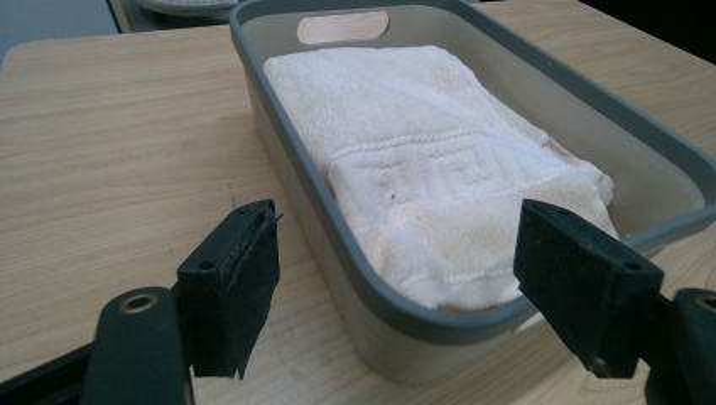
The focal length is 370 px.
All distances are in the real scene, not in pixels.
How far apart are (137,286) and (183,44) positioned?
293mm

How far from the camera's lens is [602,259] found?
70 mm

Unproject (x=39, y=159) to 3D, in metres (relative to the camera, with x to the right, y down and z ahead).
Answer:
(-0.227, -0.031, 0.259)

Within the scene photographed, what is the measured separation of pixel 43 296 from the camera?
19.3 centimetres

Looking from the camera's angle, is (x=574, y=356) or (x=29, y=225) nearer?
(x=574, y=356)

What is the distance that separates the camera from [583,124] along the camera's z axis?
0.233m

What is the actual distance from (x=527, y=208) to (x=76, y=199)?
269mm

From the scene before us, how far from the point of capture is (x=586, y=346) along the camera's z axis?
0.074 m

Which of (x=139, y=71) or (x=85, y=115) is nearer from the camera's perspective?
(x=85, y=115)

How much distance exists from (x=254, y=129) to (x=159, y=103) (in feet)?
0.293

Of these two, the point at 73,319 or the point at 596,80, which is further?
the point at 596,80

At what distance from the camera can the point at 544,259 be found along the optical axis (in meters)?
0.088

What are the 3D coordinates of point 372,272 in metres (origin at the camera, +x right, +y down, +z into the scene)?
(0.004, 0.022, 0.118)

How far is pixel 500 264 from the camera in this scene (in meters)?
0.174

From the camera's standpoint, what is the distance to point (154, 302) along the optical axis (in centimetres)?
6.5

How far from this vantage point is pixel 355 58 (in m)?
0.270

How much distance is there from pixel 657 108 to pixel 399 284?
418mm

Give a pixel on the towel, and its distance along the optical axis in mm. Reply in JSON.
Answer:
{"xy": [439, 184], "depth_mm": 192}
